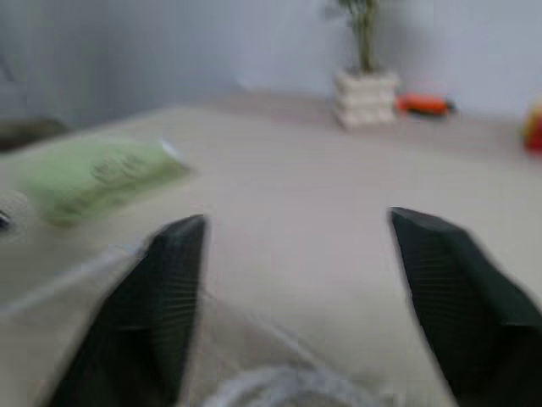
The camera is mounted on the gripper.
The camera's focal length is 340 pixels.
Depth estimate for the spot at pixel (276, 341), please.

19.7 centimeters

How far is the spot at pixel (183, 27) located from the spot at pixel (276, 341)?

88.6 centimeters

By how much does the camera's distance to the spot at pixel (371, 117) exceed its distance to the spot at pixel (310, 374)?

37.6 centimeters

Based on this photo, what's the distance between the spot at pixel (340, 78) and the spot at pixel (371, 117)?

8.2 centimeters

